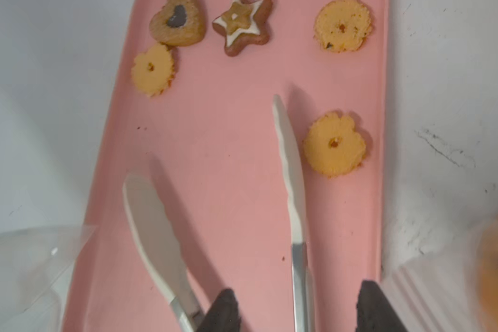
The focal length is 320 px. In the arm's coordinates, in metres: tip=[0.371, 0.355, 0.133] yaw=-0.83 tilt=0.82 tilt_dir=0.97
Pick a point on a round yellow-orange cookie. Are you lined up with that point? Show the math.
Round yellow-orange cookie: at (332, 144)
Spot straight below the gripper: (325, 272)
Offset right in the picture ≈ 0.009 m
Offset up in the picture ≈ 0.073 m
Picture right, in the arm's axes = (cos(yaw), sin(yaw)) = (cos(-0.83), sin(-0.83)) = (0.675, -0.738)
Picture up, in the arm's axes = (-sin(yaw), cos(yaw)) = (0.738, 0.675)
Move = offset right × picture right + offset up × picture up = 0.009 × (0.675, -0.738) + 0.073 × (0.738, 0.675) = (0.060, 0.043) m
New position = tip + move = (0.371, 0.355) + (0.060, 0.043) = (0.431, 0.398) m
Length of the move = √(0.060² + 0.043²) = 0.074 m
Lined up (within 0.02 m)? 0.074 ≥ 0.02, so no
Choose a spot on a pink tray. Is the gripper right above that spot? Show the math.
Pink tray: at (193, 137)
Spot straight below the gripper: (325, 272)
Offset right in the picture ≈ -0.099 m
Offset up in the picture ≈ 0.086 m
Picture right, in the arm's axes = (cos(yaw), sin(yaw)) = (cos(-0.83), sin(-0.83)) = (0.675, -0.738)
Picture up, in the arm's axes = (-sin(yaw), cos(yaw)) = (0.738, 0.675)
Move = offset right × picture right + offset up × picture up = -0.099 × (0.675, -0.738) + 0.086 × (0.738, 0.675) = (-0.003, 0.131) m
New position = tip + move = (0.371, 0.355) + (-0.003, 0.131) = (0.368, 0.486) m
Length of the move = √((-0.003)² + 0.131²) = 0.131 m
Lined up (within 0.02 m)? 0.131 ≥ 0.02, so no
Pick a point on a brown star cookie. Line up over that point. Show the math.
Brown star cookie: at (240, 24)
Spot straight below the gripper: (325, 272)
Offset right in the picture ≈ -0.057 m
Offset up in the picture ≈ 0.165 m
Picture right, in the arm's axes = (cos(yaw), sin(yaw)) = (cos(-0.83), sin(-0.83)) = (0.675, -0.738)
Picture up, in the arm's axes = (-sin(yaw), cos(yaw)) = (0.738, 0.675)
Move = offset right × picture right + offset up × picture up = -0.057 × (0.675, -0.738) + 0.165 × (0.738, 0.675) = (0.083, 0.153) m
New position = tip + move = (0.371, 0.355) + (0.083, 0.153) = (0.454, 0.508) m
Length of the move = √(0.083² + 0.153²) = 0.174 m
Lined up before moving (within 0.02 m)? 0.174 ≥ 0.02, so no
